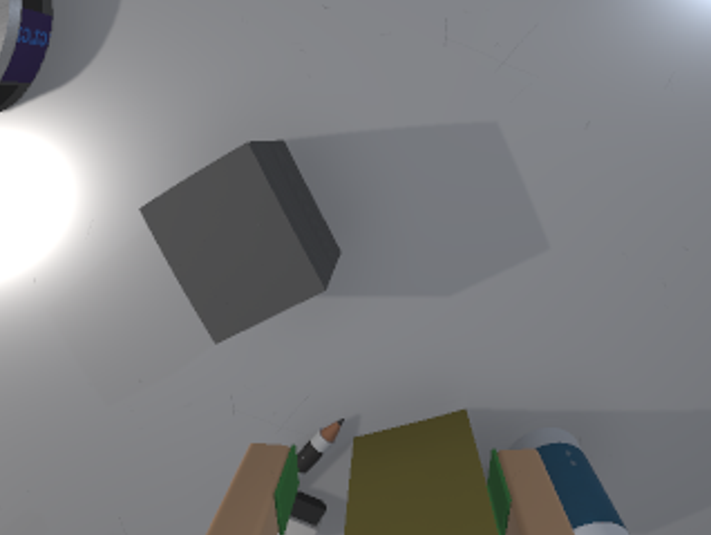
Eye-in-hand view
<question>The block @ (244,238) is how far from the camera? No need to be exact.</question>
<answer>Approximately 17 cm.</answer>
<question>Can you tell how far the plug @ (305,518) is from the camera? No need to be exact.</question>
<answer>Approximately 26 cm.</answer>
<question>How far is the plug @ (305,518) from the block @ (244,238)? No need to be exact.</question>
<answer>Approximately 17 cm.</answer>
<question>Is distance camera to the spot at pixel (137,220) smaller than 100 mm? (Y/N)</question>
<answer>N.</answer>
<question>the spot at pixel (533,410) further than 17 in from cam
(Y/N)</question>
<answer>N.</answer>
